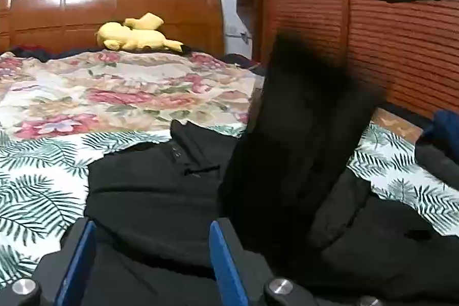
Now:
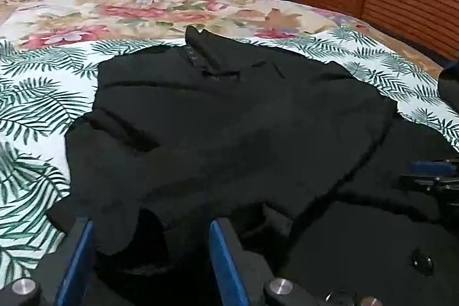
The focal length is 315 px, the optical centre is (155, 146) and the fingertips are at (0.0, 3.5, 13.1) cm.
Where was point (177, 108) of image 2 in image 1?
[161, 214]
